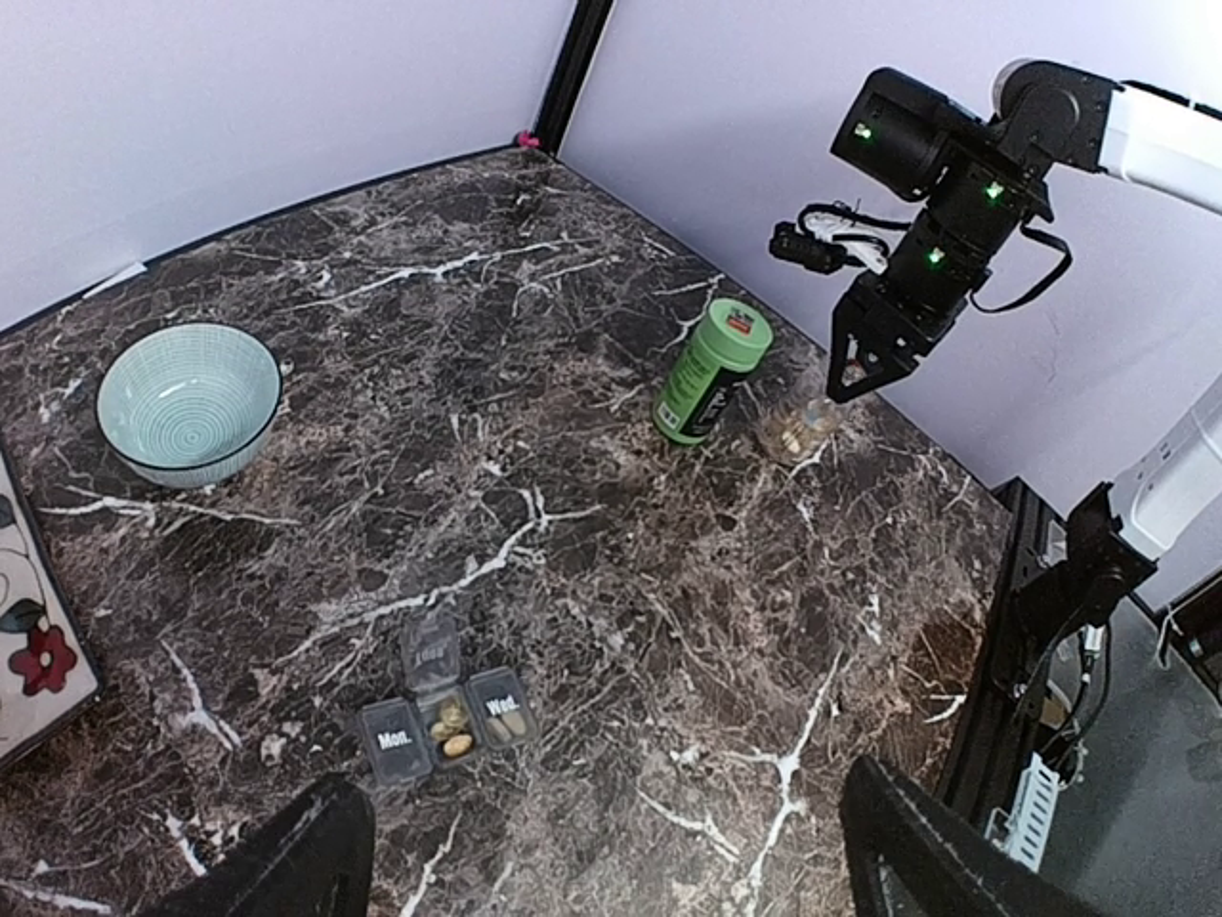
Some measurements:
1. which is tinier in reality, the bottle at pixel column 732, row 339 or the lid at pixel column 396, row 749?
the lid
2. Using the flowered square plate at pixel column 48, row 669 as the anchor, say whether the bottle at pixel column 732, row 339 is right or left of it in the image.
right
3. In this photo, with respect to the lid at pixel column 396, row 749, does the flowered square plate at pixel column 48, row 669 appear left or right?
left
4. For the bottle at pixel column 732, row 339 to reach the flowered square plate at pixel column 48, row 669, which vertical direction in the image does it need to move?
down
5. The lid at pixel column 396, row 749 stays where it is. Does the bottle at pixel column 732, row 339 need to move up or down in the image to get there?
down
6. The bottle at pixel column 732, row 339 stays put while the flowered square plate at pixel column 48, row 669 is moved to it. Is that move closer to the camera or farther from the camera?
farther
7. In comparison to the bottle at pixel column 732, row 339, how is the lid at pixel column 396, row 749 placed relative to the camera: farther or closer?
closer
